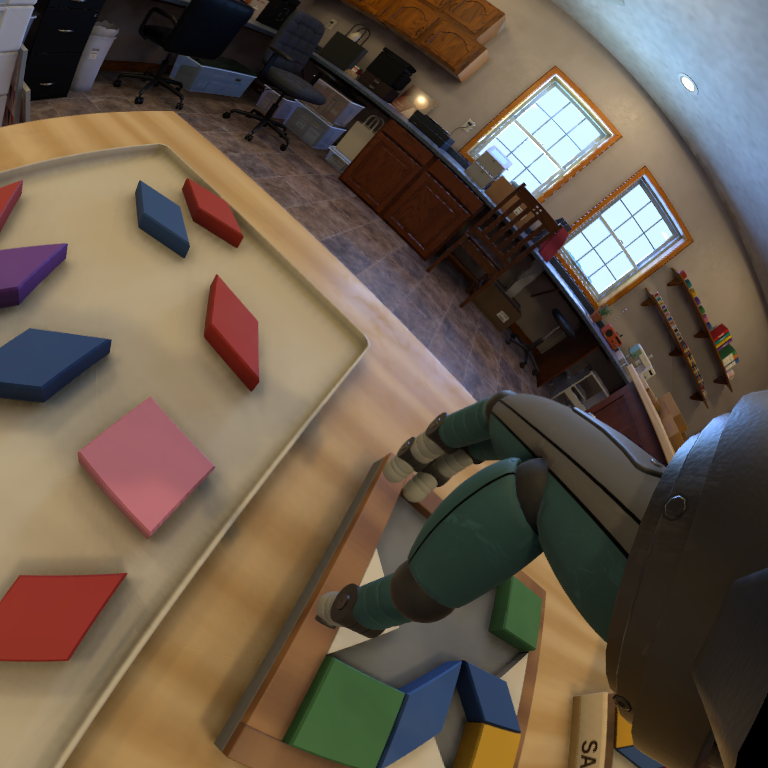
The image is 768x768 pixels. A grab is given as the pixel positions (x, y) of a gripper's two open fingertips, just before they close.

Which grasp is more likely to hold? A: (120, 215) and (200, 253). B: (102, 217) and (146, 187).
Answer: A

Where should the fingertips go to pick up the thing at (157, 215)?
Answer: [[117, 217], [197, 234]]

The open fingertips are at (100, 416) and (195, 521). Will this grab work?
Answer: Yes

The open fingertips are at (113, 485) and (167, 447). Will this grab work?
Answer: No

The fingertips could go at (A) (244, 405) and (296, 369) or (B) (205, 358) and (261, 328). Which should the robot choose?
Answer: B

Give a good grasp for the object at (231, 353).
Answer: [[186, 357], [258, 310]]

